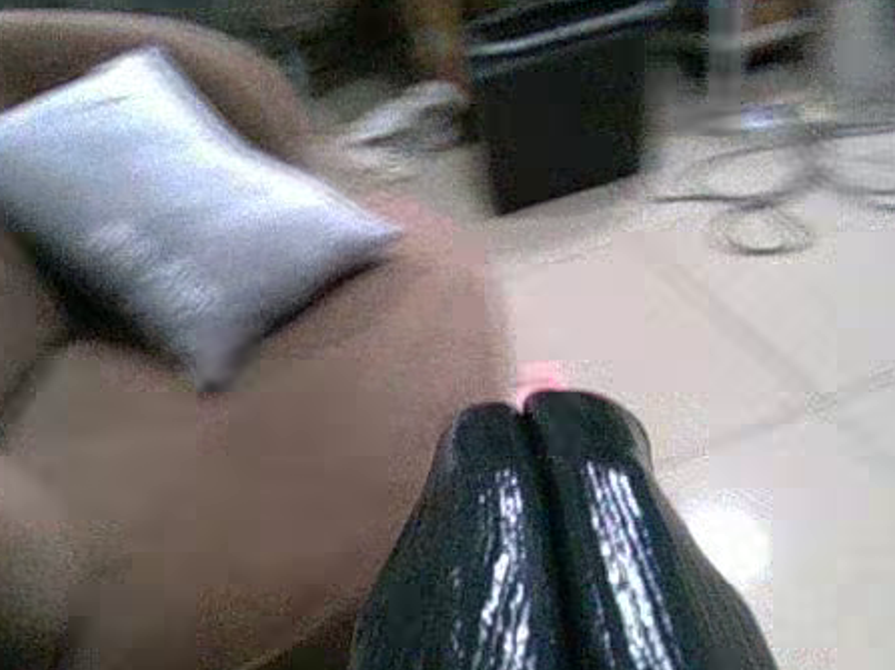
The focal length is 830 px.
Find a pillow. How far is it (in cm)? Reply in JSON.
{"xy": [157, 209], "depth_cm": 81.7}
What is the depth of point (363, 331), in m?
0.83
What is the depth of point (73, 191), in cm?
83.9
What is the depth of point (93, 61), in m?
1.00
